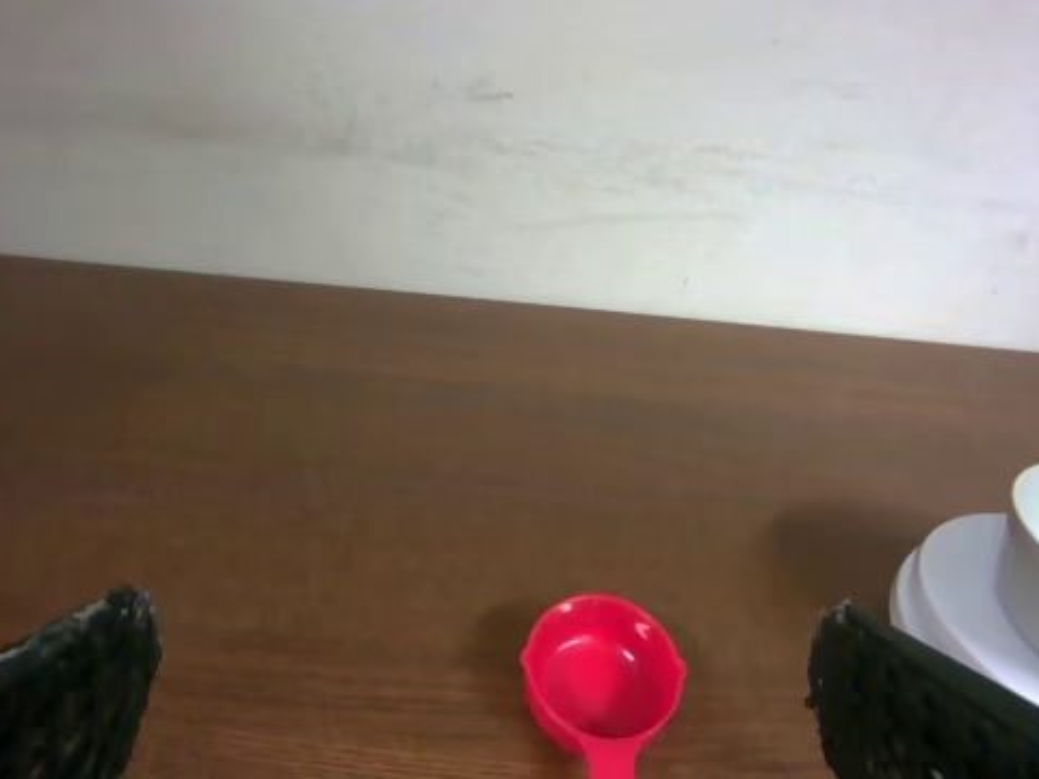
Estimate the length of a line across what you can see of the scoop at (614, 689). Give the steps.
Real span ≈ 6.1 cm
Endpoints: (542, 617), (657, 732)
Span in the image = √((657 - 542)² + (732 - 617)²) = 163 px
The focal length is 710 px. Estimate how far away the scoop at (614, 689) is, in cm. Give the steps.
Distance from the camera = focal length × real span / span in the image = 710 × 6.1 / 163 = 26.6 cm
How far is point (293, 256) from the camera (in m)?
0.627
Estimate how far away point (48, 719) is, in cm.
7.3
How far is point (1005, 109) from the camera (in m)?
0.536
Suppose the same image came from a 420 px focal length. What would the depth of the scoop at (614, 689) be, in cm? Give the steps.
Distance from the camera = focal length × real span / span in the image = 420 × 6.1 / 163 = 15.7 cm
